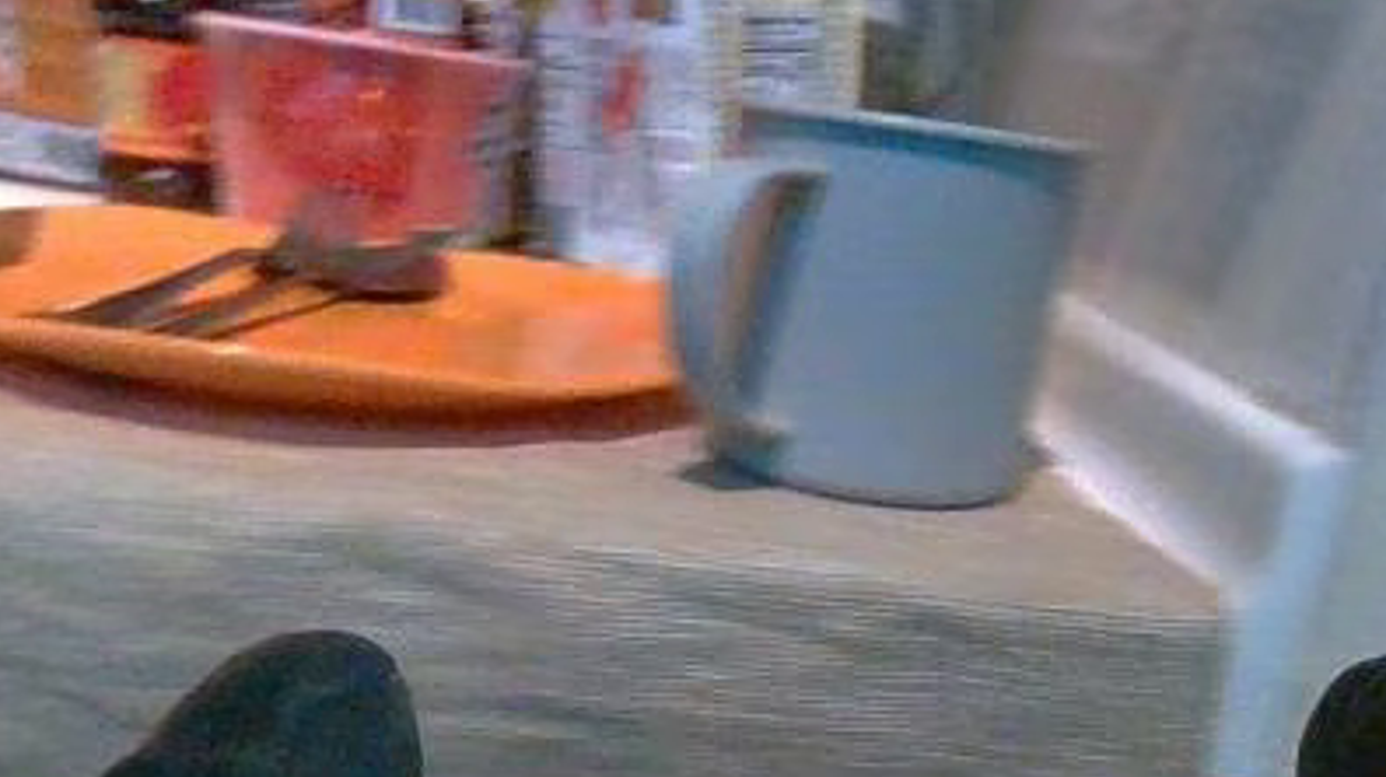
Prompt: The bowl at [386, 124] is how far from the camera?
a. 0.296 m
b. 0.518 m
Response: b. 0.518 m

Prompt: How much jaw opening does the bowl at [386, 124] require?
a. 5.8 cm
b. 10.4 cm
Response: a. 5.8 cm

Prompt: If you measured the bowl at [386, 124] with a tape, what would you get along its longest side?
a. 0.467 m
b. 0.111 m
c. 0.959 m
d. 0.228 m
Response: b. 0.111 m

